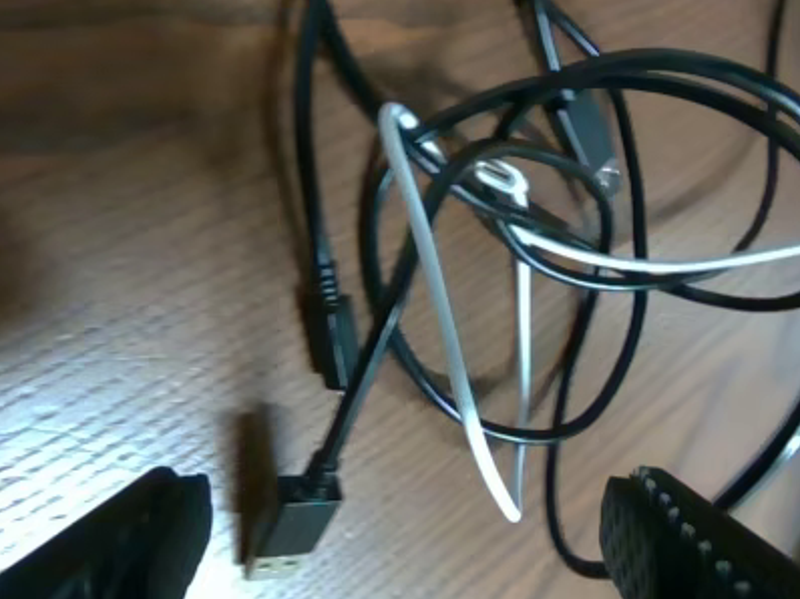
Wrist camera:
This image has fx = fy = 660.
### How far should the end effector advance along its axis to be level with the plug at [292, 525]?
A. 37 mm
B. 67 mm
A

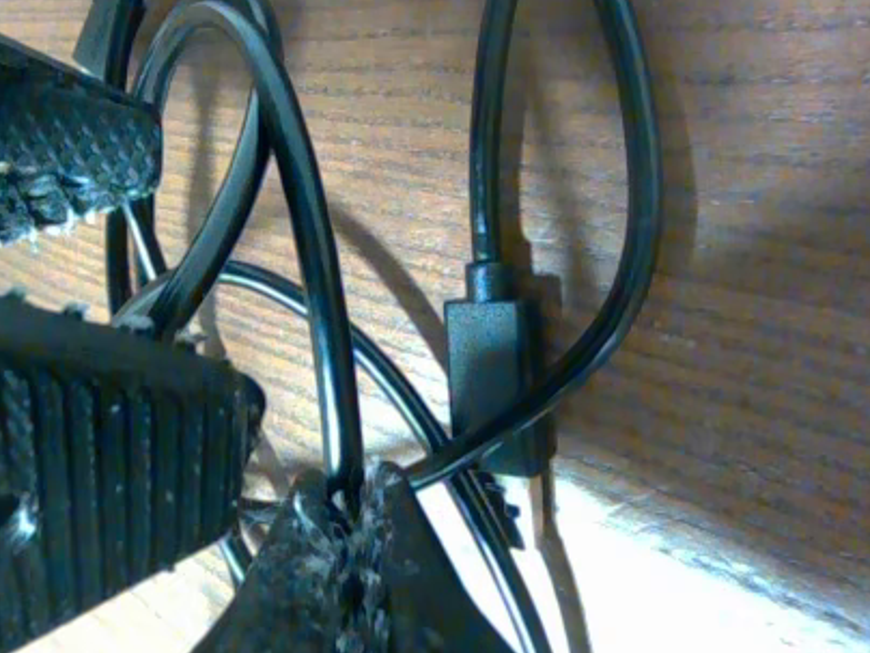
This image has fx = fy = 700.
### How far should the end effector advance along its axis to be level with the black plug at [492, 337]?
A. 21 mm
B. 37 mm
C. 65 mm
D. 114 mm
A

